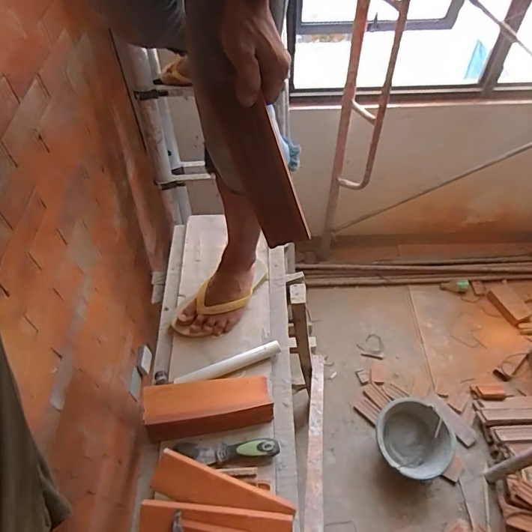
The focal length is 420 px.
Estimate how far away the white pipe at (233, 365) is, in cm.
83.4
